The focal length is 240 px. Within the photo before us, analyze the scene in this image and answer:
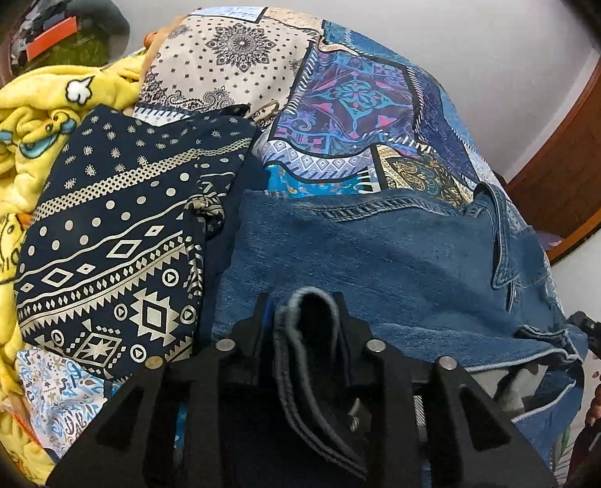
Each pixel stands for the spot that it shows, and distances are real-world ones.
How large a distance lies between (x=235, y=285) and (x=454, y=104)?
1.662 metres

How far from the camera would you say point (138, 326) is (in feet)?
0.390

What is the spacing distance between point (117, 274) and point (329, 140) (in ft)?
0.819

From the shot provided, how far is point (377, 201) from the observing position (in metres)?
0.158

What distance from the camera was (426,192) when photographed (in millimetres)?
202

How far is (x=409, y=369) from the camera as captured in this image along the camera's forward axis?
0.064 meters

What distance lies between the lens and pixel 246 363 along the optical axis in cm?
7.3

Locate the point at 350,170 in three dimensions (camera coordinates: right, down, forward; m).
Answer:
(0.049, -0.073, 0.226)

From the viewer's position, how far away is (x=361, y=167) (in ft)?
0.710

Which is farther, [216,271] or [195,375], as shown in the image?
[216,271]

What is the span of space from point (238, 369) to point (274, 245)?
2.88 inches

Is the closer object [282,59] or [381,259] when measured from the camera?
[381,259]

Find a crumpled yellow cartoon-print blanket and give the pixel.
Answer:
[11,152]

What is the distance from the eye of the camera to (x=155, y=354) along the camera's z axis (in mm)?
115

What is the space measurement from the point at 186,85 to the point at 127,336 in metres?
0.298

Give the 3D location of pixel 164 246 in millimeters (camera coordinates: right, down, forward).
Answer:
(-93, 2, 145)

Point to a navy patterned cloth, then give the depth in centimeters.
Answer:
(116, 238), 13.4 centimeters

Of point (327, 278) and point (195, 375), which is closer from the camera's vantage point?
point (195, 375)

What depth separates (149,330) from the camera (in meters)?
0.120
